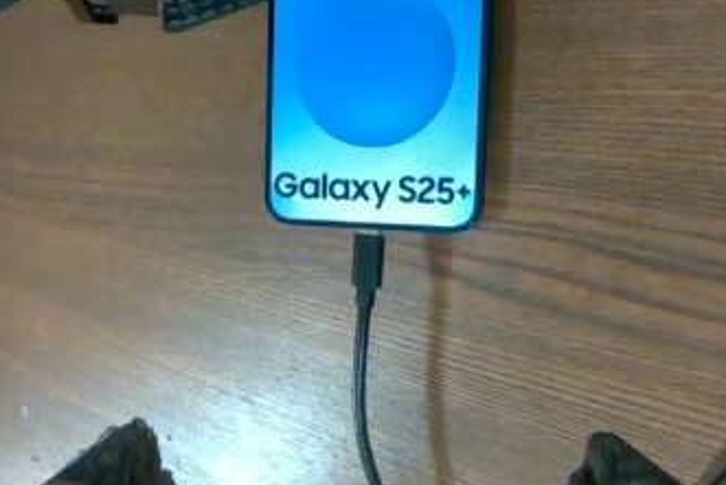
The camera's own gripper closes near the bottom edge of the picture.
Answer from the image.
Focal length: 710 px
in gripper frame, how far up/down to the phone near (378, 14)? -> 2.8 cm up
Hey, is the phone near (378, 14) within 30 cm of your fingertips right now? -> Yep
